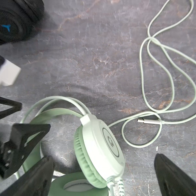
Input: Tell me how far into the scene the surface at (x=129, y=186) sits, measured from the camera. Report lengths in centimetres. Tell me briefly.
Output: Looking through the camera, the surface at (x=129, y=186) is about 22.5 centimetres away.
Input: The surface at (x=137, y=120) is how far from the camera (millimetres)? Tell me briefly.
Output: The surface at (x=137, y=120) lies at roughly 241 millimetres from the camera.
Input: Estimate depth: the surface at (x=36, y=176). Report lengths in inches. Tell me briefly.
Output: Looking through the camera, the surface at (x=36, y=176) is about 2.9 inches away.
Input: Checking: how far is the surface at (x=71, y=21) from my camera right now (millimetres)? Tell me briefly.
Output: The surface at (x=71, y=21) lies at roughly 303 millimetres from the camera.
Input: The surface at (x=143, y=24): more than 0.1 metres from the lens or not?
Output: Yes
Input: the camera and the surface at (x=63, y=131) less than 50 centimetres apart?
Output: Yes
